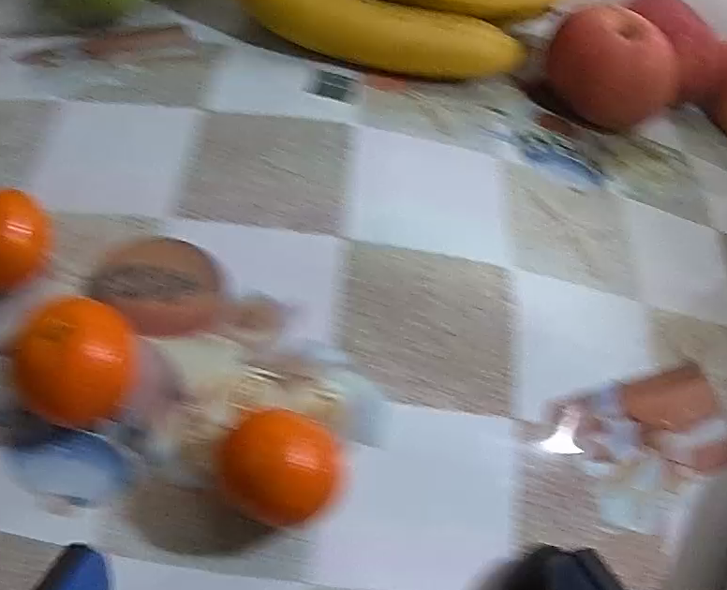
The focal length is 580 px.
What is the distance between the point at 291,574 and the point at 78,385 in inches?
3.27

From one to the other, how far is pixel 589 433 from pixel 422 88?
0.18m

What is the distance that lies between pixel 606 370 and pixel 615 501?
5.1cm

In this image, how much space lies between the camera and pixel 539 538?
17.3cm

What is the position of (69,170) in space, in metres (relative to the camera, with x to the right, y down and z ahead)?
(-0.119, -0.055, 0.212)

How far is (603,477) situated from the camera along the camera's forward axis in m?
0.19

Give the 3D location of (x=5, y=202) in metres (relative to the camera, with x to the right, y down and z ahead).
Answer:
(-0.118, -0.035, 0.165)

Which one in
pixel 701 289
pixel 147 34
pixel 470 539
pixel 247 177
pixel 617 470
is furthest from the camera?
pixel 147 34

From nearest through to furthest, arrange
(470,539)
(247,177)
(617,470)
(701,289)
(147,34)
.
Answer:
(470,539)
(617,470)
(247,177)
(701,289)
(147,34)

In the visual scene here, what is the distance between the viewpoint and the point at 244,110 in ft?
0.80

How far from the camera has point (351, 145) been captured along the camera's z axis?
0.790 feet

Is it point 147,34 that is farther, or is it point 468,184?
point 147,34

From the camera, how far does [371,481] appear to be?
0.17 metres

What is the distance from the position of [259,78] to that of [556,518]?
22.5cm

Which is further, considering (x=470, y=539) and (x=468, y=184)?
(x=468, y=184)

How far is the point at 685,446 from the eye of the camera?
20.1 centimetres

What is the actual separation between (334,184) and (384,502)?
0.12 m

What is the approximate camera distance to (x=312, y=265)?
0.21 metres

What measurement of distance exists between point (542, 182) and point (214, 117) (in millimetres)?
149

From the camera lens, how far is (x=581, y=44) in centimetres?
26.0

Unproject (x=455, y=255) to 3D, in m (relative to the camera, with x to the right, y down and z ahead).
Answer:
(0.036, -0.016, 0.221)

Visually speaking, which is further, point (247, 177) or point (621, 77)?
point (621, 77)

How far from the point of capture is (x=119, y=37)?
263mm
